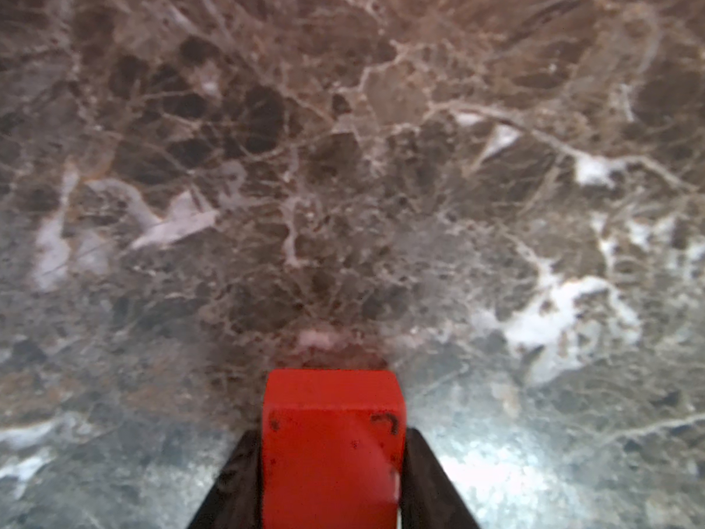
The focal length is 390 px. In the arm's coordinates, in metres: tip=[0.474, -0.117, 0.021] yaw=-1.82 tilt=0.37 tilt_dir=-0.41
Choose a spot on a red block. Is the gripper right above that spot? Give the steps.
Red block: at (332, 464)
Going straight down, the gripper lands at: (330, 449)
Gap right in the image: about -0.001 m
Gap up in the image: about 0.006 m, after correcting for the viewing angle (in raw pixels, the point is below the landing spot)
Image right, in the arm's axes = (cos(yaw), sin(yaw)) = (cos(-1.82), sin(-1.82)) = (-0.247, -0.969)
Image up, in the arm's axes = (-sin(yaw), cos(yaw)) = (0.969, -0.247)
Move = gap right * image right + gap up * image up = -0.001 * (-0.247, -0.969) + 0.006 * (0.969, -0.247) = (0.006, -0.001) m
New position = tip + move = (0.474, -0.117) + (0.006, -0.001) = (0.480, -0.118) m
Distance to move = sqrt(0.006^2 + (-0.001)^2) = 0.006 m
Lined up (within 0.02 m)? 0.006 < 0.02, so yes
